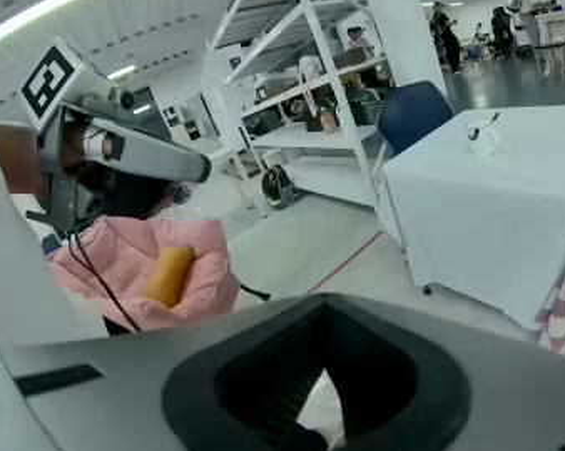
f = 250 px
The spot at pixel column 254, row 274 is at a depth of 6 ft.
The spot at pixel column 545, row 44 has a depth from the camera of 5 ft.
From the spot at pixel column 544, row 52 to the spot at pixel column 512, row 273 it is 11 ft.
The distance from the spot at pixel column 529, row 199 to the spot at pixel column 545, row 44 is 11 ft.
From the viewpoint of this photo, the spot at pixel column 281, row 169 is 8 ft away.
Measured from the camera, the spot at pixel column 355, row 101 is 5 ft away.
